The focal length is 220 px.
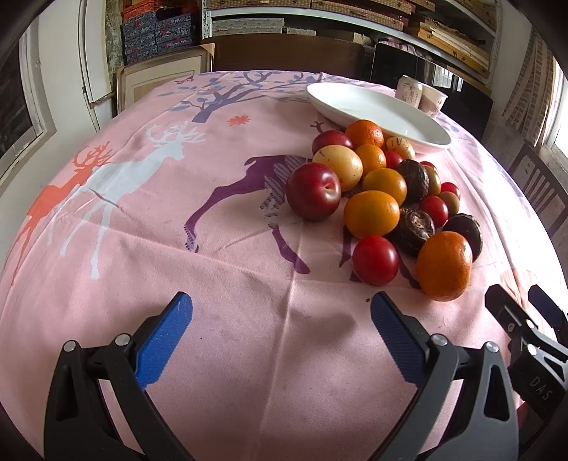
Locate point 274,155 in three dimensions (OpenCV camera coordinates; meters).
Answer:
(-0.006, -0.082, 0.219)

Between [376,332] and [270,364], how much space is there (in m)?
0.064

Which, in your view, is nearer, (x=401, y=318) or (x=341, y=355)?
(x=401, y=318)

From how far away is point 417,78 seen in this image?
172.4cm

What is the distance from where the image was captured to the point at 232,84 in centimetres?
40.4

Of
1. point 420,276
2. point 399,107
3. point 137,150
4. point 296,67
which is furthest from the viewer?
point 296,67

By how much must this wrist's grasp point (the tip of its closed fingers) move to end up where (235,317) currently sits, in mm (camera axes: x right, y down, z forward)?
(-25, 13, -15)

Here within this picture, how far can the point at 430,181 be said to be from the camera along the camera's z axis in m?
0.171

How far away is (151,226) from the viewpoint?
151 mm

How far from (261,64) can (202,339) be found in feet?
4.183

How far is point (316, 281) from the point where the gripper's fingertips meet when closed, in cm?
2.3

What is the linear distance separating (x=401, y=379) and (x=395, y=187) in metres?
0.139

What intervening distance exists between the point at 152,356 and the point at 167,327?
1.7 centimetres

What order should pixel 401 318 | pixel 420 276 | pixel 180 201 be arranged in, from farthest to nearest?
pixel 180 201
pixel 420 276
pixel 401 318

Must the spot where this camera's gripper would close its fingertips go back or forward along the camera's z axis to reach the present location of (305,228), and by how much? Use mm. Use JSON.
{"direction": "forward", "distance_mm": 29}

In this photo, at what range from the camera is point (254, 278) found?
13.1cm

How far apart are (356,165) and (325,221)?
5.4 cm

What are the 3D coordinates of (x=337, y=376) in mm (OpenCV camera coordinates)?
(30, 76, 95)

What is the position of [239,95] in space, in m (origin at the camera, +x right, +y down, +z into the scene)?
(-0.077, -0.262, 0.348)

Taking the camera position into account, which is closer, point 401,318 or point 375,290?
point 401,318

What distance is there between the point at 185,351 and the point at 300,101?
389mm

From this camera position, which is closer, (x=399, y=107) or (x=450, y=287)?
(x=450, y=287)

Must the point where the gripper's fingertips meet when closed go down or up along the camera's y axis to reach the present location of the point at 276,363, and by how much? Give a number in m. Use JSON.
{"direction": "down", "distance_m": 0.033}

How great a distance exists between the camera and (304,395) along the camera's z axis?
3.47 inches

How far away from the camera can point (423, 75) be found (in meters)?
1.685

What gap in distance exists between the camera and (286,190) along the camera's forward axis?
0.153m

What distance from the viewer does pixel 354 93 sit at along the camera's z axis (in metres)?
0.362
